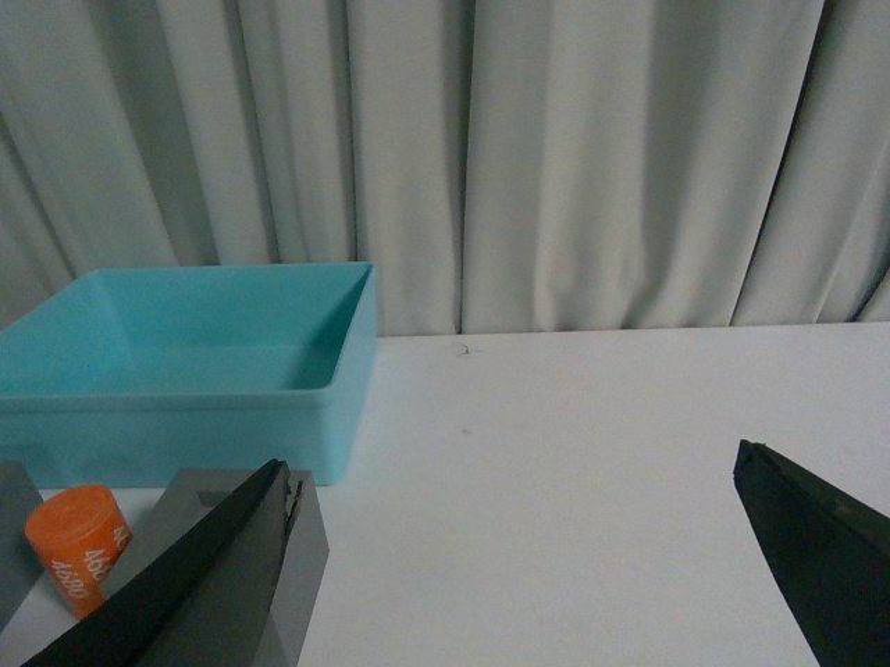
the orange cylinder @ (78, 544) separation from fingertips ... 32.5 centimeters.
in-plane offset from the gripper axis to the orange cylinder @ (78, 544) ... 22.2 centimeters to the left; 19.2 centimeters down.
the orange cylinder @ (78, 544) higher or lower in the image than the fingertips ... Lower.
